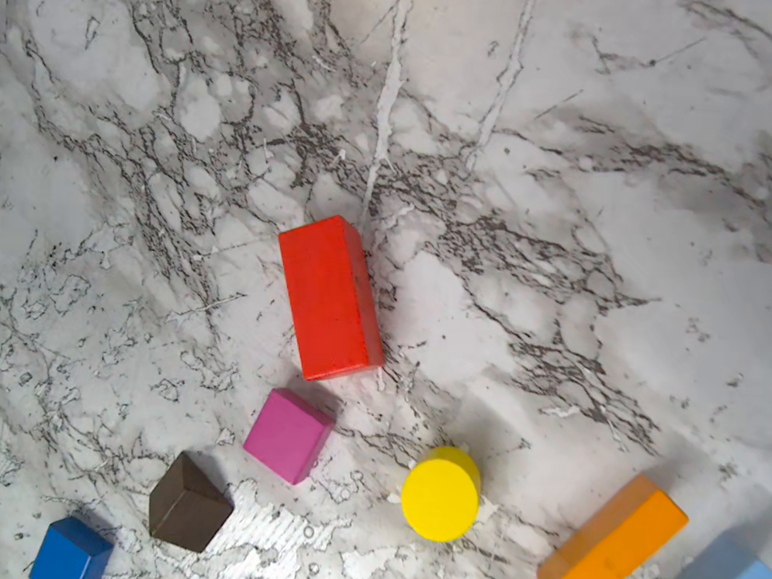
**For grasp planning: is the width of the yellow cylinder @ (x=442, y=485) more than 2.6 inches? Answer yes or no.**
no

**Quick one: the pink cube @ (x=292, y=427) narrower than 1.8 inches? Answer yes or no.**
yes

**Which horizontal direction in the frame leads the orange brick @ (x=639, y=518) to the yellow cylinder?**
left

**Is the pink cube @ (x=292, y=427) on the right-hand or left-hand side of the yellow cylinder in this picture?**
left

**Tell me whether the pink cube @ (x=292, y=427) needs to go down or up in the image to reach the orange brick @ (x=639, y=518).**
down

